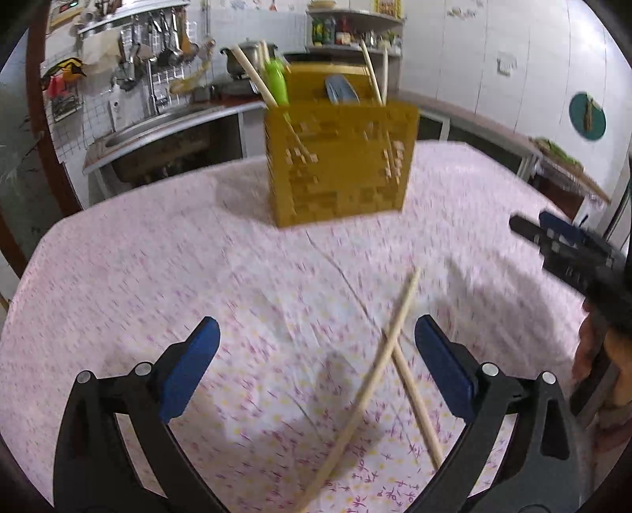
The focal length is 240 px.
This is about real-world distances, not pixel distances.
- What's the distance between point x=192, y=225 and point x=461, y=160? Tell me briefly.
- About 520 millimeters apart.
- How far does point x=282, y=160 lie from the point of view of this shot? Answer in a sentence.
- It's 207 millimeters away.
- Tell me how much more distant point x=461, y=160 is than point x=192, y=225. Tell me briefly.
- Just about 183 millimeters.
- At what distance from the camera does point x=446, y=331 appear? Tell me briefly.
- About 166 millimeters.
